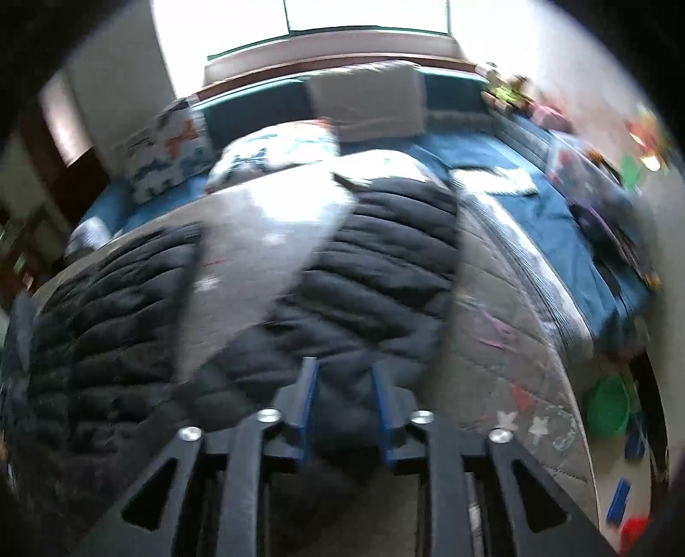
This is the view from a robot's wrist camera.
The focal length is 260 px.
Operator: Depth reading at the white cushion seen at (367, 102)?
Robot: Around 43.8 inches
Operator: Could you figure out which of point (264, 365) and the jacket seen at (377, 266) is farther away?
Robot: The jacket seen at (377, 266)
Operator: At what distance from the camera does the quilt seen at (256, 239) appear?
Robot: Around 11.7 inches
Operator: what is distance of the blue sheet seen at (534, 214) to the camera
Robot: Around 26.1 inches
Operator: I want to know how far point (313, 90) is from the jacket seen at (377, 266).
Robot: Around 55.0 inches
